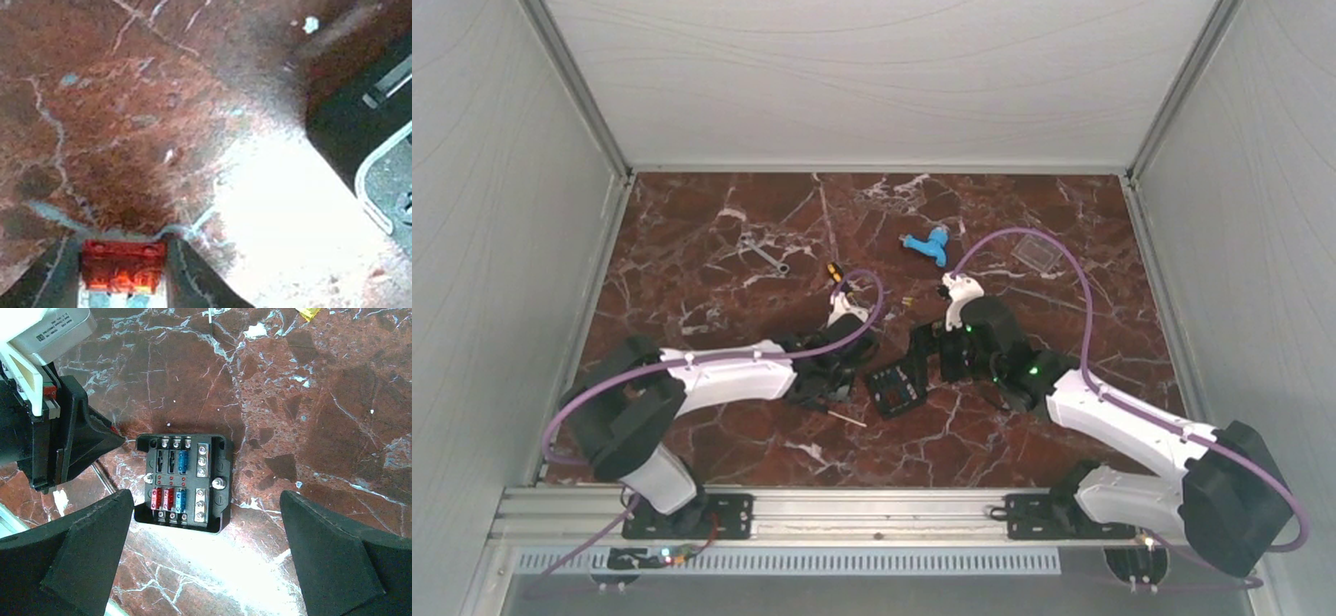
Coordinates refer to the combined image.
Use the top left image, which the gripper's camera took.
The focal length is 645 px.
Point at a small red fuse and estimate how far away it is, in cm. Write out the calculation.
Position in the image: (122, 267)
Edge pixels: (123, 294), (124, 241)
Size in the image = sqrt((124 - 123)^2 + (294 - 241)^2) = 53 px
True size ≈ 1.2 cm
Distance from the camera = focal length * true size / size in the image = 645 * 1.2 / 53 = 14.6 cm
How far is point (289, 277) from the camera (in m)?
0.15
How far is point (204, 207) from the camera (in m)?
0.15
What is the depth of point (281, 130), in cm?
14.1
